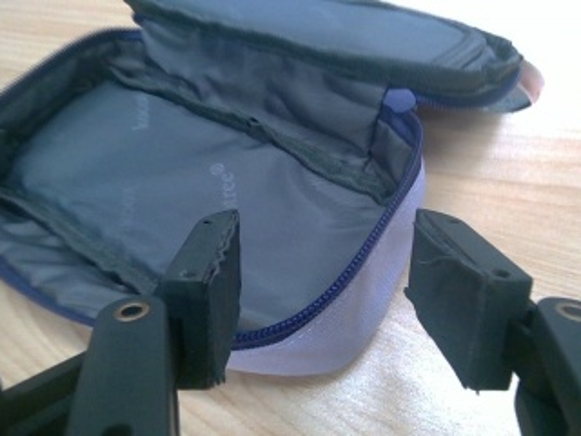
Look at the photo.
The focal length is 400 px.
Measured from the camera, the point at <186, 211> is 7.2 inches away.
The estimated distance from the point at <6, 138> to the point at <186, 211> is 4.0 inches.
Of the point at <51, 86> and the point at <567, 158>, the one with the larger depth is the point at <51, 86>.
